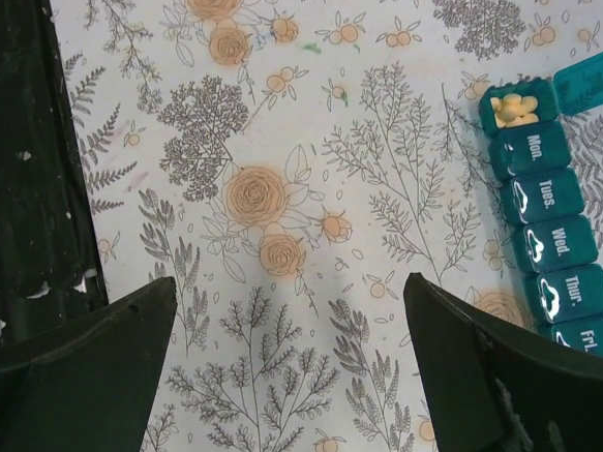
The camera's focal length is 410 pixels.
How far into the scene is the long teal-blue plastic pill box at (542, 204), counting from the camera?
Roughly 0.236 m from the viewpoint.
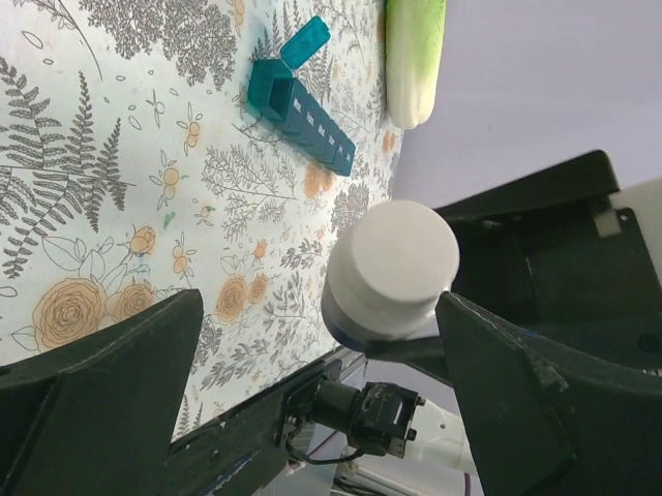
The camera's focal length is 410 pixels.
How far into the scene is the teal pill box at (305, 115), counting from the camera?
Roughly 0.351 m from the viewpoint.
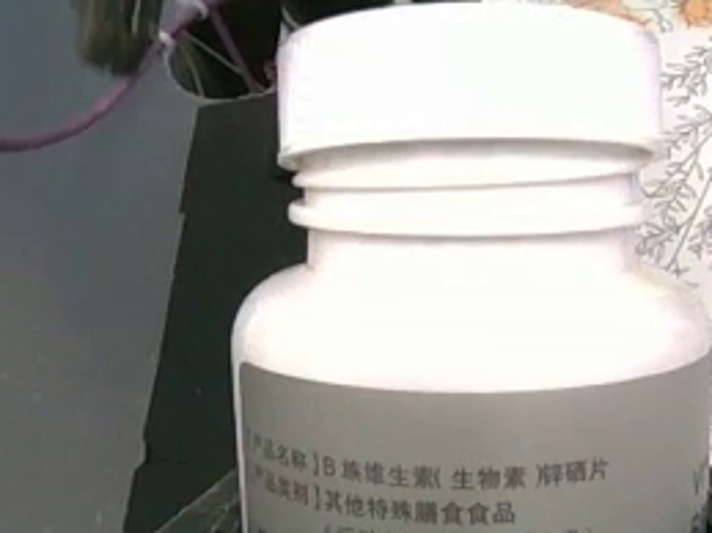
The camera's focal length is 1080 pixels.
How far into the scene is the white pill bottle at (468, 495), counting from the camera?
Roughly 0.093 m from the viewpoint.
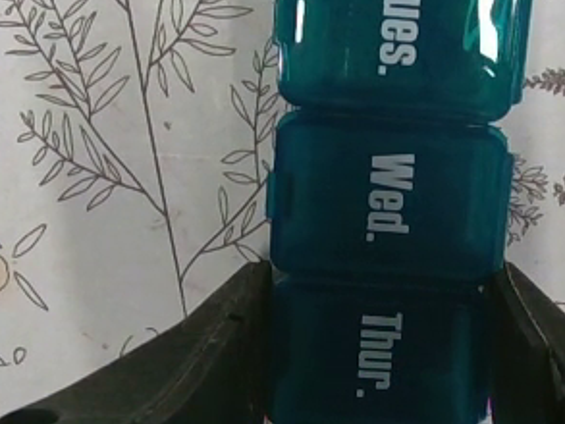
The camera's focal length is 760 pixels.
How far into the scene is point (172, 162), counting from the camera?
Roughly 0.152 m from the viewpoint.
